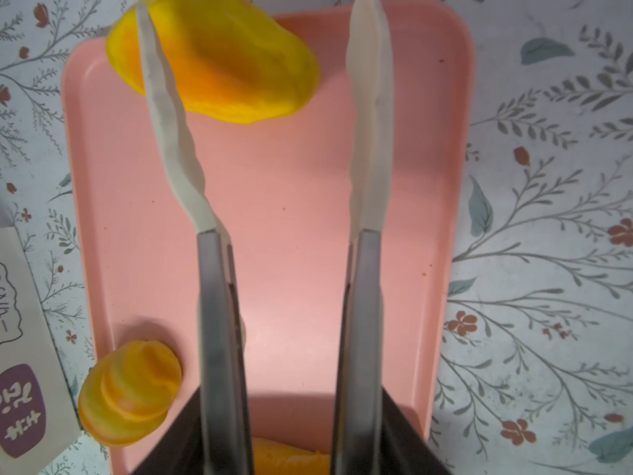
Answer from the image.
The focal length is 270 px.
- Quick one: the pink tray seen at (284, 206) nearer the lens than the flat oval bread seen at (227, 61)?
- No
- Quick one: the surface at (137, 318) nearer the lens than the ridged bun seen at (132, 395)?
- No
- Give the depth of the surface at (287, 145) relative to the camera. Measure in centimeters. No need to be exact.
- 17 centimeters or so.
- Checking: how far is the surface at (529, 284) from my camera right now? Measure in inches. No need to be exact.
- 7 inches.
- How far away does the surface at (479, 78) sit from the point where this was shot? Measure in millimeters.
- Around 151 millimeters.
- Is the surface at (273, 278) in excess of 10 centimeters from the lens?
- Yes
